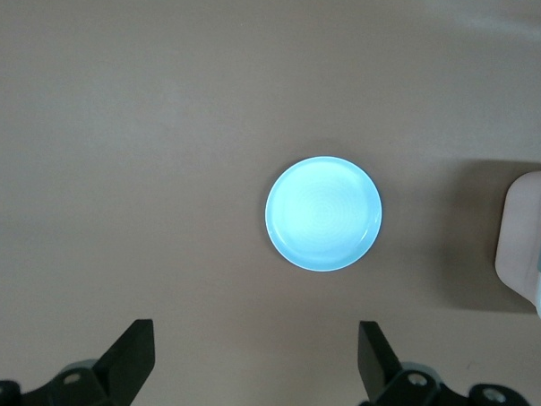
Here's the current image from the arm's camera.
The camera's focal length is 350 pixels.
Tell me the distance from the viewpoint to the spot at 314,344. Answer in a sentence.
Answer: The spot at 314,344 is at a depth of 60 cm.
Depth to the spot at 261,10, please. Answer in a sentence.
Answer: The camera sees the spot at 261,10 at a depth of 53 cm.
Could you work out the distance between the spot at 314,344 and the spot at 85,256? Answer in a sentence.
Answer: The real-world distance between the spot at 314,344 and the spot at 85,256 is approximately 42 cm.
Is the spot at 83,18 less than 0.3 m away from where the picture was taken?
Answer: No
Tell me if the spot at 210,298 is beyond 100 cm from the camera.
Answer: No
